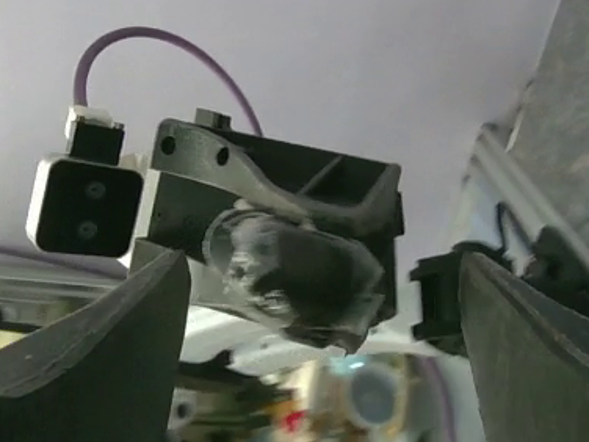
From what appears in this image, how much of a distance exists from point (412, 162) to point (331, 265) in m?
0.650

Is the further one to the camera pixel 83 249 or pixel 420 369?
pixel 420 369

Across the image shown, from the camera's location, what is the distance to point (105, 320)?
10.3cm

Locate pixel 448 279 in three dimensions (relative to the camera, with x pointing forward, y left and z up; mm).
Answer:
(469, -119, -45)

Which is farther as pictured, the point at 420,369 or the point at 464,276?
the point at 420,369

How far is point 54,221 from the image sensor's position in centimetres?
27.0

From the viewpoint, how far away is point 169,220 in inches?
10.30

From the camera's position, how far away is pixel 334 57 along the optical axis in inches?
27.48

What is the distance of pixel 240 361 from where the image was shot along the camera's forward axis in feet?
1.825

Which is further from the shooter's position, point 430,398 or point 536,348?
point 430,398

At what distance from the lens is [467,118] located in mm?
750

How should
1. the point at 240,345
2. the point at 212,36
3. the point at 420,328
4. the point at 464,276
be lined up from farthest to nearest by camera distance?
the point at 212,36
the point at 240,345
the point at 420,328
the point at 464,276

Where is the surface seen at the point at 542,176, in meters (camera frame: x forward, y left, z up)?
(0.606, -0.253, 0.045)

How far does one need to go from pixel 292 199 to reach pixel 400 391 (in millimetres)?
738

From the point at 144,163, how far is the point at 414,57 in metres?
0.494

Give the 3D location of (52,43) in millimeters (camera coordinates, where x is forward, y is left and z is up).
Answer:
(670, 263, 194)

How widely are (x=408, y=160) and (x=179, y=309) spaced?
664 mm

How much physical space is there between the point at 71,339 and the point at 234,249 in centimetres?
6.6

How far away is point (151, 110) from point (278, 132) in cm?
15.1

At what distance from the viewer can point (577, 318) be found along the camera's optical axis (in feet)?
0.325

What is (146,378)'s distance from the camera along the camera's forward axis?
118 mm

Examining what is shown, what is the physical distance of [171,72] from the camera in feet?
2.285

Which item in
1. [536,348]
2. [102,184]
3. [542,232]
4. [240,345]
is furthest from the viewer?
[542,232]
